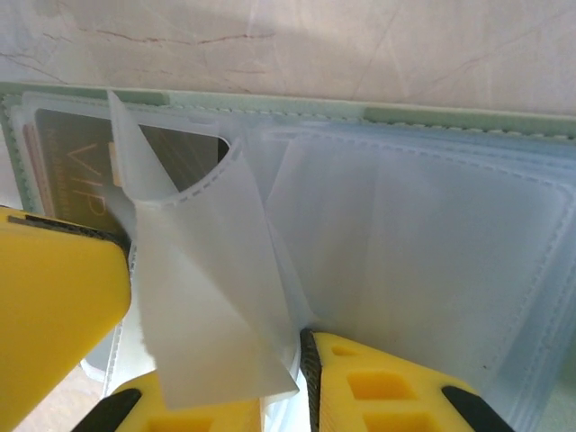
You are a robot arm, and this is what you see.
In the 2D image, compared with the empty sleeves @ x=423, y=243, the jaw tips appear lower.
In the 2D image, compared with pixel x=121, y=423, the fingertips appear higher.
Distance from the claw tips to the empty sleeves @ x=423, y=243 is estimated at 2 in.
